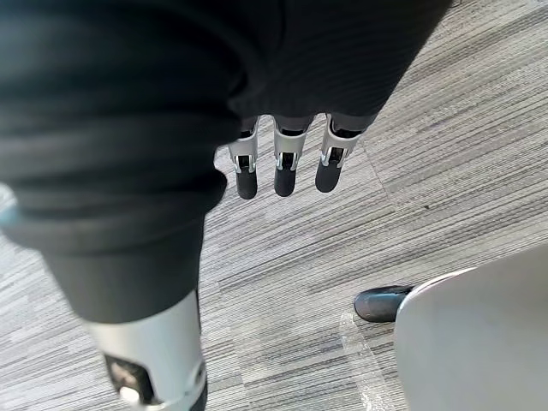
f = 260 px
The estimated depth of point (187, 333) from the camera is 62 millimetres.
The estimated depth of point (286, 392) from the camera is 578 millimetres.
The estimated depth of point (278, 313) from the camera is 614 millimetres.
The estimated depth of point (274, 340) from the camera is 607 millimetres.
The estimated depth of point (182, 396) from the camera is 64 millimetres.
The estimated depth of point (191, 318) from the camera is 62 millimetres.
